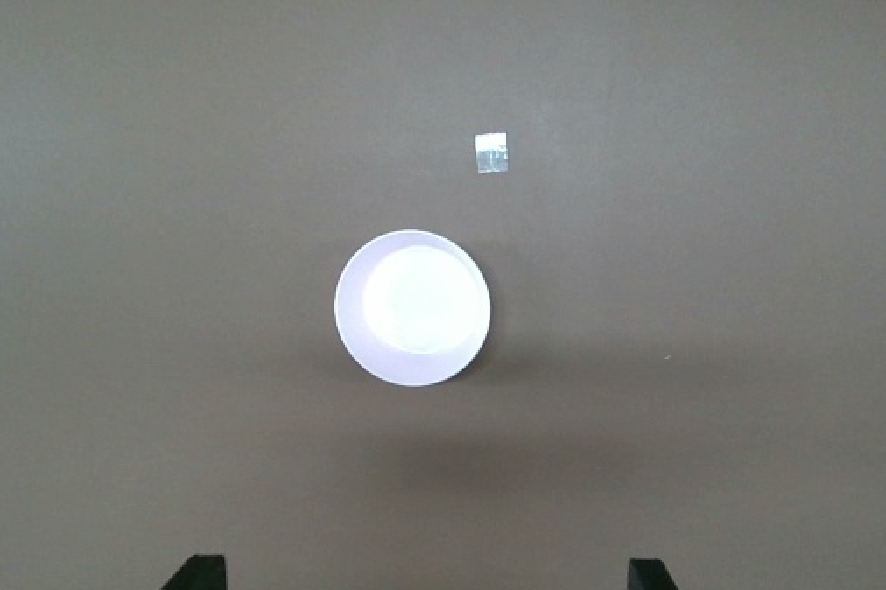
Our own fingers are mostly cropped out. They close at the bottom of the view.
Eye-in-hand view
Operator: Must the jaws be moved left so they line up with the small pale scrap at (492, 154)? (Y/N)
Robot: N
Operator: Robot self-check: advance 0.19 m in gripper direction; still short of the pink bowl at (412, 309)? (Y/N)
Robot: Y
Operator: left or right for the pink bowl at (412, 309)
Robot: Left, that's it.
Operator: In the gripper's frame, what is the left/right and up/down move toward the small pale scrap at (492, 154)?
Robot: You'd move 1.0 in right and 6.1 in up.
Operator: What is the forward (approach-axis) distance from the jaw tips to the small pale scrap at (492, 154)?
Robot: About 15.2 in along the axis.
